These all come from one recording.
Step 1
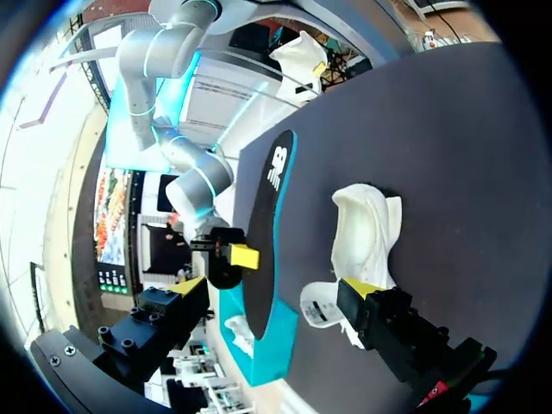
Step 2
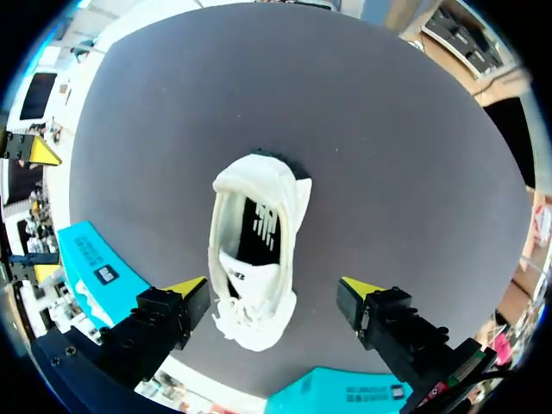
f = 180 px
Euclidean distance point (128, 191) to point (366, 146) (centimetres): 43
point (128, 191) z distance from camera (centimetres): 29
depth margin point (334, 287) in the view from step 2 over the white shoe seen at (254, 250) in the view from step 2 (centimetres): 3
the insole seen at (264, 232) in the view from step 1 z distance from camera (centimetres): 20
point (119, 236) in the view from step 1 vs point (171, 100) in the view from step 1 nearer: point (171, 100) in the view from step 1
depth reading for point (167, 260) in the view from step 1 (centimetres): 600
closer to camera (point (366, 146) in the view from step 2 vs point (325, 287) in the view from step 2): point (366, 146) in the view from step 2
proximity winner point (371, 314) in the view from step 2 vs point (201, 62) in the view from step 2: point (371, 314) in the view from step 2
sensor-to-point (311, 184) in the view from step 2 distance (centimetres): 22
